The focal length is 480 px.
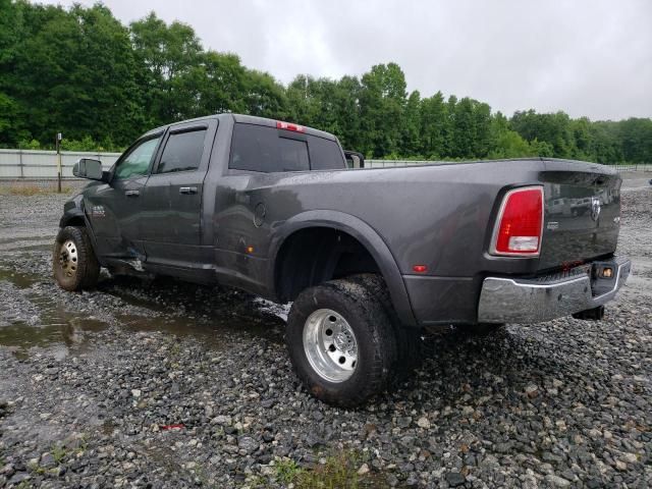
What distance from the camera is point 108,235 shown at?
5.09 metres

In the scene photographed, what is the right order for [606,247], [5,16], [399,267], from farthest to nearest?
1. [5,16]
2. [606,247]
3. [399,267]

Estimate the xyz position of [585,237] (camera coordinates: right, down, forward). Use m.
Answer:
(1.53, -0.04, 2.81)

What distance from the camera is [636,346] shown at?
400 centimetres

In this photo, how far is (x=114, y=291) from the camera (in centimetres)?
571

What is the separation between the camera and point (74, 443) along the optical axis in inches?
98.7

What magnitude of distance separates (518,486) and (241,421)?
150cm

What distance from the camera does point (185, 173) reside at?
13.6ft

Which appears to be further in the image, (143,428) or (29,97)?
(29,97)

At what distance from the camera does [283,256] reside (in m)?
3.34

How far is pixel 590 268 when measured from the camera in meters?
2.87

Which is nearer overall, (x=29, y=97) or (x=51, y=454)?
(x=51, y=454)

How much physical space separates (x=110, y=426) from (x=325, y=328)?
4.50 feet

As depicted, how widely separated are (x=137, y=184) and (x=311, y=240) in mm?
2290

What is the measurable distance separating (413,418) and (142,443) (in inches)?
60.3

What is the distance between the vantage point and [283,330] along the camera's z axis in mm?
4461

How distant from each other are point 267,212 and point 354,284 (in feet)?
2.84

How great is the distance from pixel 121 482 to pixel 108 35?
4953 cm

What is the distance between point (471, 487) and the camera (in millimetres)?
2225

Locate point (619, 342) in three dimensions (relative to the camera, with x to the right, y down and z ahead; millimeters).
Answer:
(2533, 847, 4105)

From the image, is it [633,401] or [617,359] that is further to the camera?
[617,359]

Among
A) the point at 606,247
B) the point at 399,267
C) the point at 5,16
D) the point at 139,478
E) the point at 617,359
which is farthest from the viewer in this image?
the point at 5,16

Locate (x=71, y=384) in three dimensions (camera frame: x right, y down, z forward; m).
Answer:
(-1.71, 0.94, 3.21)
